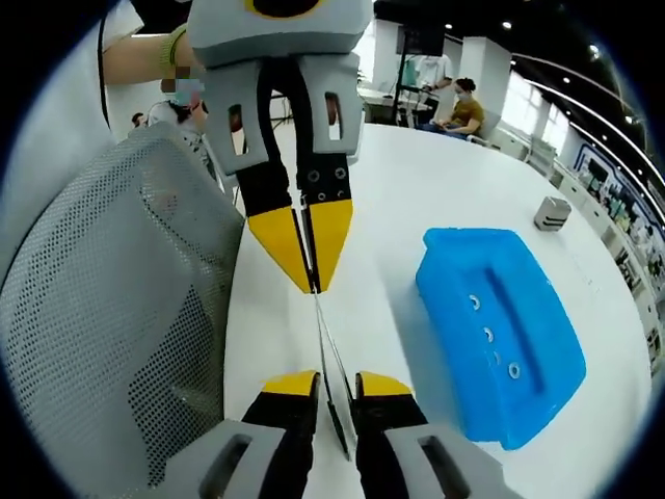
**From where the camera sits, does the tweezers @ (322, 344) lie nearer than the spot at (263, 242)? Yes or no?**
No

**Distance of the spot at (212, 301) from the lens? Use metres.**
~0.169 m

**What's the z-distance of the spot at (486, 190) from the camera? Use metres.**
~0.339 m

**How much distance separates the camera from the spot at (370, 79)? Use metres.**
~2.853 m

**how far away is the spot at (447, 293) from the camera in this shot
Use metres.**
~0.134 m

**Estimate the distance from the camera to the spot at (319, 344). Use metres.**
~0.148 m

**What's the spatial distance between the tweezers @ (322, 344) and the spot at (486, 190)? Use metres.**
~0.417 m

